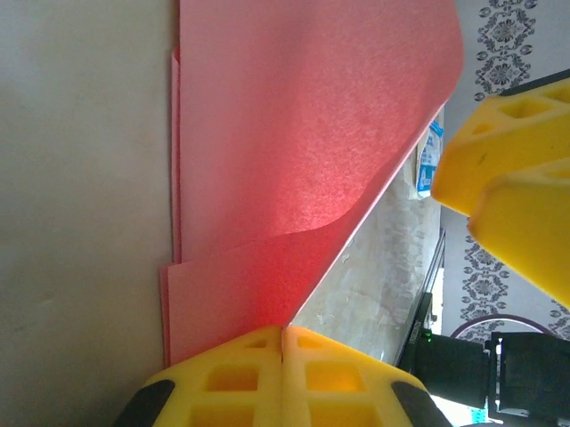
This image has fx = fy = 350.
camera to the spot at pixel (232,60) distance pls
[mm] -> About 77 millimetres
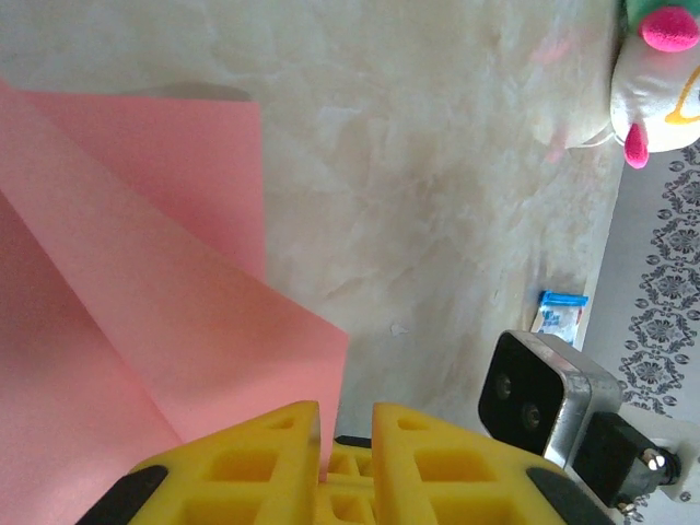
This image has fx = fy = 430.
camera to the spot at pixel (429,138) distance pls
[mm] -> About 191 millimetres
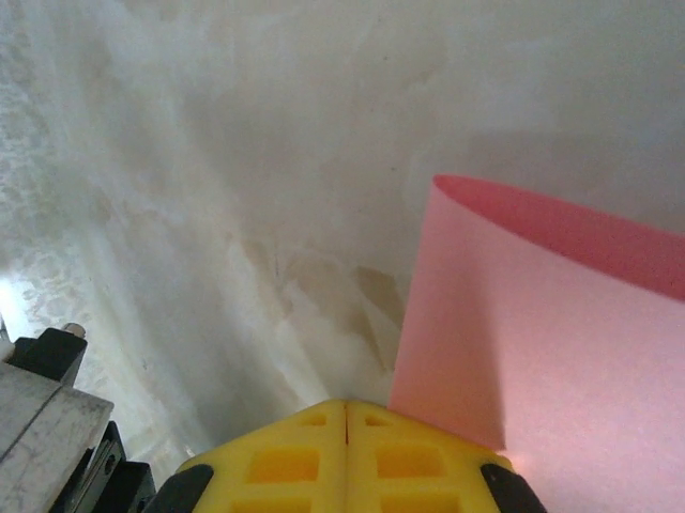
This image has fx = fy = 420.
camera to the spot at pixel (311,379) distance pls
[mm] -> About 100 millimetres
